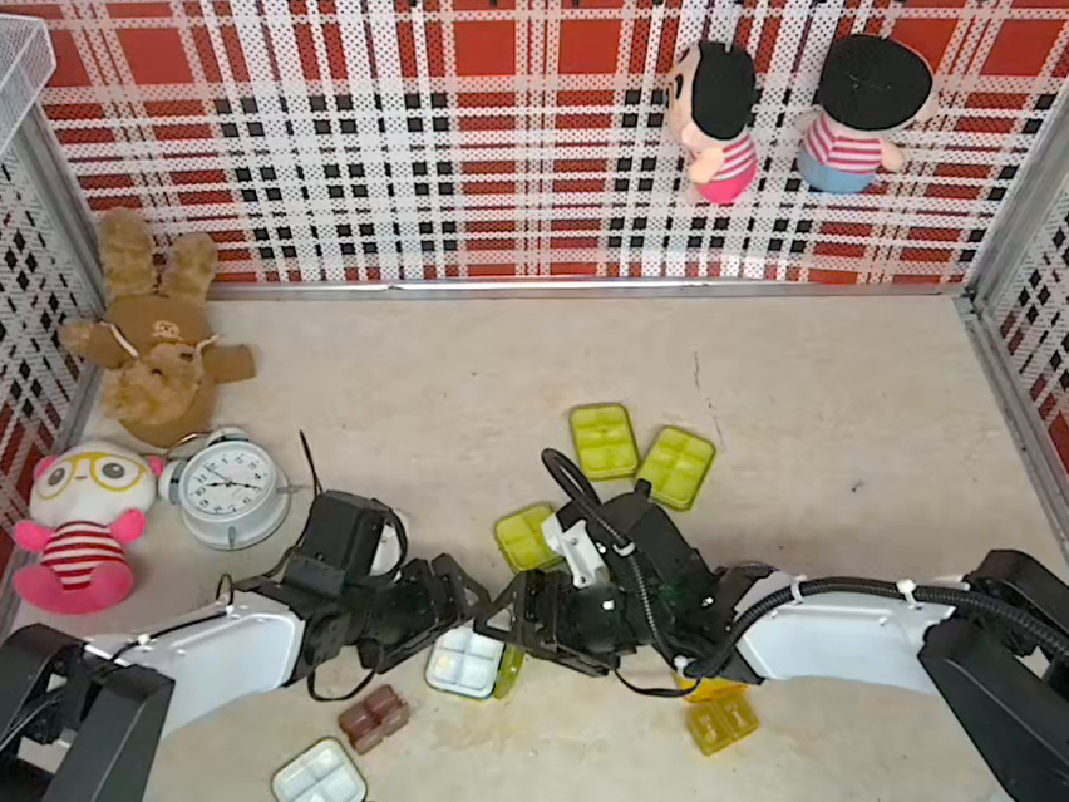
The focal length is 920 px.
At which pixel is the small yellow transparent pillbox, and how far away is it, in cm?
(714, 728), 84.7 cm
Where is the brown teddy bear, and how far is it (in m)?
(157, 345), 1.051 m
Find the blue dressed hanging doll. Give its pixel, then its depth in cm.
(870, 87), 93.9 cm
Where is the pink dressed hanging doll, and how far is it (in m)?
(712, 103), 0.963 m
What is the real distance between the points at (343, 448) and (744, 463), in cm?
47.1
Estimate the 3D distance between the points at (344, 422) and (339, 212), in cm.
28.7
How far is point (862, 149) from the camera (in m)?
0.995
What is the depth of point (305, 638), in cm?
66.1
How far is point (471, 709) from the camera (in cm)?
88.5
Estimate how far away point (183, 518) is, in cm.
99.6
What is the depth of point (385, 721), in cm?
82.6
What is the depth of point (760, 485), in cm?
104.7
